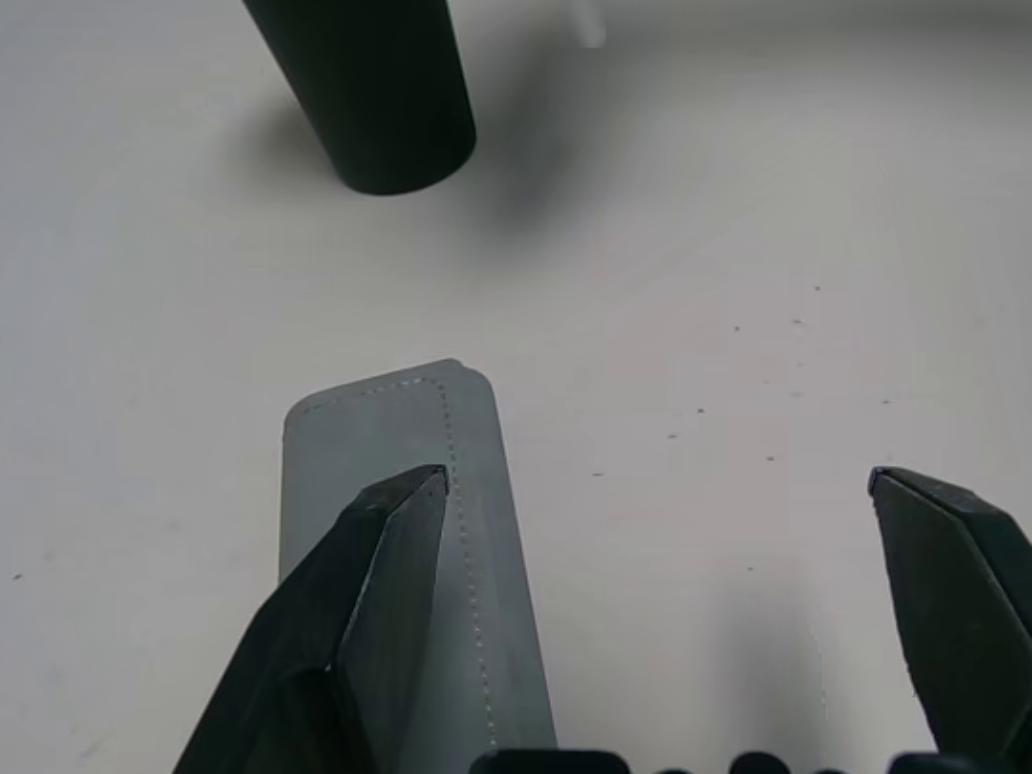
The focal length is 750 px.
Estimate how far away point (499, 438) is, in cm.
20.7
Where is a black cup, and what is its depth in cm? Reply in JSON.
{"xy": [367, 83], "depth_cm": 25.8}
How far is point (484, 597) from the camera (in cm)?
16.7
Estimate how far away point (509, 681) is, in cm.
15.6
